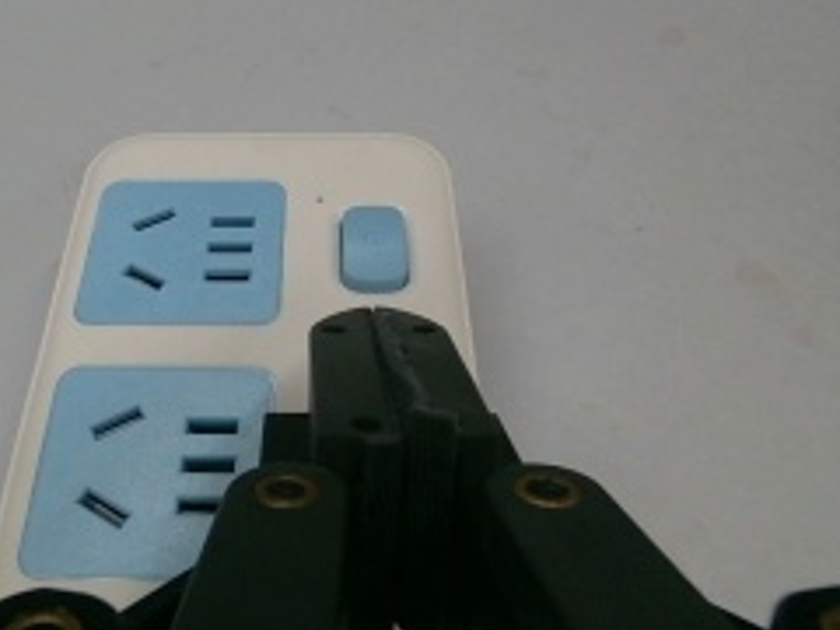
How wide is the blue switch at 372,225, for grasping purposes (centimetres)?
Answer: It's about 1.1 cm across.
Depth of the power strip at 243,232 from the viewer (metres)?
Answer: 0.134 m, roughly.
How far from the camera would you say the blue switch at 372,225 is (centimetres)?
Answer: Somewhere near 13.2 cm.
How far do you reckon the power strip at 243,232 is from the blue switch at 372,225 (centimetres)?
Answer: Just about 2.3 cm.
